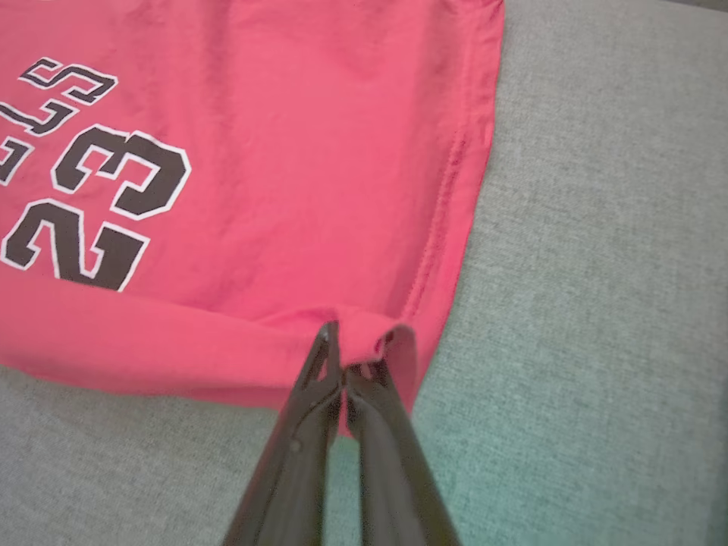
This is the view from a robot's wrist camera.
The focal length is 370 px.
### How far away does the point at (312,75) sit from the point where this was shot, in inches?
around 7.8 inches

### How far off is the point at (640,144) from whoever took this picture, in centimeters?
around 17.5 centimeters

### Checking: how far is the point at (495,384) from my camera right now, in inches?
around 5.4 inches

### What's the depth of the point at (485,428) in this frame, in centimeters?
around 13.2 centimeters

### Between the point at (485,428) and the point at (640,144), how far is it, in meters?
around 0.144 meters

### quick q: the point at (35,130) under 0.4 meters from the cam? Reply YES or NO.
YES

